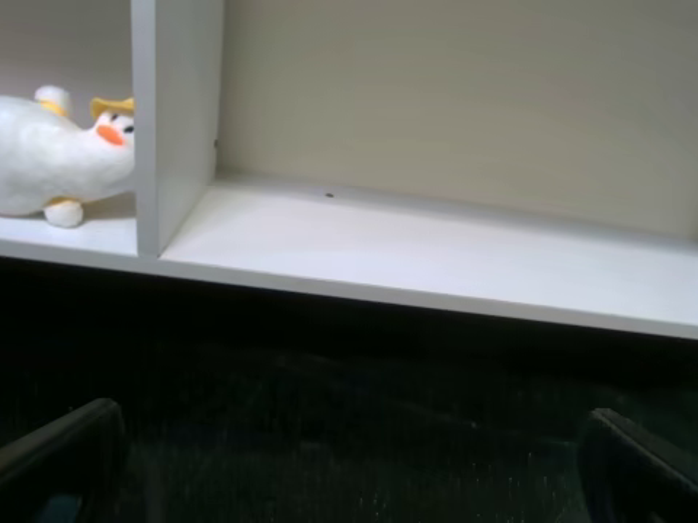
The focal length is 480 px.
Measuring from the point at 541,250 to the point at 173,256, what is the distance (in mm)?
311

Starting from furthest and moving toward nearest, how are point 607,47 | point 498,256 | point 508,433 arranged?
point 607,47 > point 498,256 > point 508,433

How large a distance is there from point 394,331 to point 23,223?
298 mm

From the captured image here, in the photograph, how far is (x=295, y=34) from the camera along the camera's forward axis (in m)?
0.440

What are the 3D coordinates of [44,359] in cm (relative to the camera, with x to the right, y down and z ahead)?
(-21.7, 7.0, 33.7)

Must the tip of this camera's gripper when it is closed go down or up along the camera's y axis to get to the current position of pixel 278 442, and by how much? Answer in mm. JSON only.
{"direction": "down", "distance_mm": 85}

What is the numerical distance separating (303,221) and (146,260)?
0.442ft

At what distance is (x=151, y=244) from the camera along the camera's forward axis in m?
0.305

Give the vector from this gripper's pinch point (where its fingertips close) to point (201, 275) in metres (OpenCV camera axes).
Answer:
(-0.098, -0.022, 0.213)

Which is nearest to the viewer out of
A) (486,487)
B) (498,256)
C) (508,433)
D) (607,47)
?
(486,487)

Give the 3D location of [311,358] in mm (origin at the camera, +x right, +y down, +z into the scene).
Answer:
(-30, 78, 385)

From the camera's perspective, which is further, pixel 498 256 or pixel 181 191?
pixel 498 256

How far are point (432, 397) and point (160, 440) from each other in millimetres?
194

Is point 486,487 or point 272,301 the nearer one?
point 486,487

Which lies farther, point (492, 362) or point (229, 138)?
point (229, 138)

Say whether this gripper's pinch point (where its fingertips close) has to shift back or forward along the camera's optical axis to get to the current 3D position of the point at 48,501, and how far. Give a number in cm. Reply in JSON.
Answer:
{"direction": "back", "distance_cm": 2.7}

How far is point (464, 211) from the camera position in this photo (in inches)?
19.20

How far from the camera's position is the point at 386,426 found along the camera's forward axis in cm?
33.2

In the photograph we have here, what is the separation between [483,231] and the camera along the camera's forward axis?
446 mm

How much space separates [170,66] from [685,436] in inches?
18.26

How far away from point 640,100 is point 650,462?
0.502 meters

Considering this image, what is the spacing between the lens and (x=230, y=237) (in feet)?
1.154

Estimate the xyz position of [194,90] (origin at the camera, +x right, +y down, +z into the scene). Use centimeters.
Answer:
(-11.6, -12.8, 35.7)

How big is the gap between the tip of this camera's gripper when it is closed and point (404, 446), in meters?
0.241

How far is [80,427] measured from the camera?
8.1cm

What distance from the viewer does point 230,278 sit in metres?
0.314

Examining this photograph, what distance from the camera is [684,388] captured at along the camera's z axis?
42.6cm
